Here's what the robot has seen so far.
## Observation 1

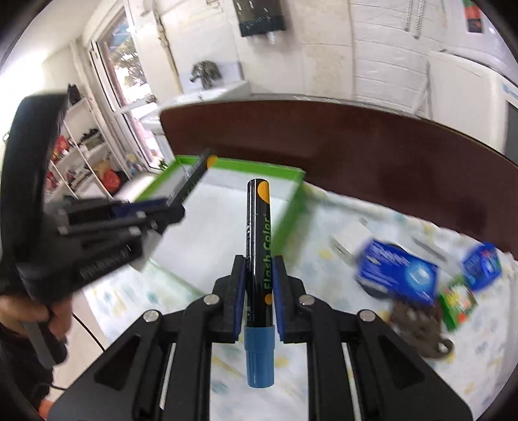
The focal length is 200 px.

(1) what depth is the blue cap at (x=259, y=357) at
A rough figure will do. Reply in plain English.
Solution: Looks like 4 in.
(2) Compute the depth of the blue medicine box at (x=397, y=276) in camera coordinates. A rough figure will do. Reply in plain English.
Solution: It's roughly 7 in from the lens.
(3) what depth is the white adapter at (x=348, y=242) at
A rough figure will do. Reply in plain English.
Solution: I'd estimate 9 in.
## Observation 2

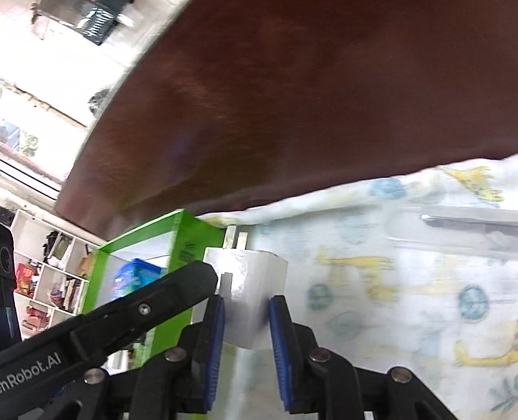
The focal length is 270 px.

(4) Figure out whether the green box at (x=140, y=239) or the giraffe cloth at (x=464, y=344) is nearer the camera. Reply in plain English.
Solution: Should be the giraffe cloth.
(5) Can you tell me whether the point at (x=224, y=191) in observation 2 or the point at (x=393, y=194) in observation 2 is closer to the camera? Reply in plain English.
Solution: Going with the point at (x=393, y=194) in observation 2.
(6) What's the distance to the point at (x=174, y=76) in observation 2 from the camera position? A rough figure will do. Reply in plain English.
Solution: It's roughly 5 in from the lens.
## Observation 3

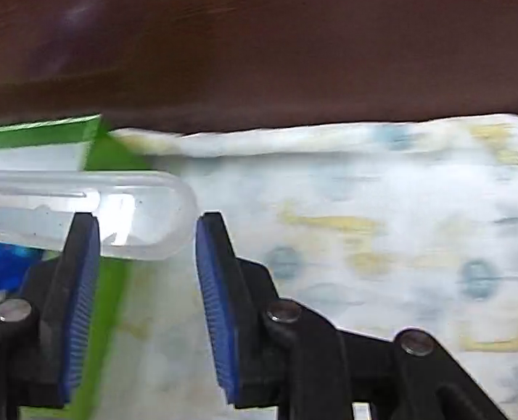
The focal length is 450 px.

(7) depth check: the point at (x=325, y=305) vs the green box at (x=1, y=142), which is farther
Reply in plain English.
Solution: Probably the green box at (x=1, y=142).
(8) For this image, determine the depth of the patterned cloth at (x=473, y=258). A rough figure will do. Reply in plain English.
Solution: 8 in.
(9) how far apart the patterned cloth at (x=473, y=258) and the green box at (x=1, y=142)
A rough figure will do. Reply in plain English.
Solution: Roughly 12 in in a straight line.
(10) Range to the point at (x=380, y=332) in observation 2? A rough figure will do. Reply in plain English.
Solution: Roughly 5 in from the viewpoint.
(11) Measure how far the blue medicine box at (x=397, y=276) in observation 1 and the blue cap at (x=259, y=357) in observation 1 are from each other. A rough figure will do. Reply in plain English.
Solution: Approximately 7 in.
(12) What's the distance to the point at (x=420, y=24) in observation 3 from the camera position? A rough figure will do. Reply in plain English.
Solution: Maybe 6 in.
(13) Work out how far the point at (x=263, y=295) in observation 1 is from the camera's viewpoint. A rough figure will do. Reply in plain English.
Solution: Close to 4 in.
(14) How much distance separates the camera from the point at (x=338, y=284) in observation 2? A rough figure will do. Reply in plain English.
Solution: It's roughly 6 in from the lens.
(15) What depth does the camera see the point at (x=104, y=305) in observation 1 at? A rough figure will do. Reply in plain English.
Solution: About 10 in.
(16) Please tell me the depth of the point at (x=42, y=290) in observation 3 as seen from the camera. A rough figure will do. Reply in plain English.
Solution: It's 3 in away.
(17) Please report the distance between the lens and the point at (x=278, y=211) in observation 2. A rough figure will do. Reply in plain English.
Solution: About 8 in from the camera.
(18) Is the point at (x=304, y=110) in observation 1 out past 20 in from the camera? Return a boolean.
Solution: false
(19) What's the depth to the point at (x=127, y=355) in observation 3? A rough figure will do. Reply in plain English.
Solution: It's about 9 in away.
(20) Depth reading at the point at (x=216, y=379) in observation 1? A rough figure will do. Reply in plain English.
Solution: 6 in.
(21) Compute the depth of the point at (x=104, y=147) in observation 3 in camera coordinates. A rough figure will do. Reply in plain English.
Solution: That's 9 in.
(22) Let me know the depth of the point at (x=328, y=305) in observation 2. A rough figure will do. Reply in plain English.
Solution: Around 6 in.
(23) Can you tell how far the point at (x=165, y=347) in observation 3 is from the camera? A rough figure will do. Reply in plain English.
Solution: About 9 in from the camera.
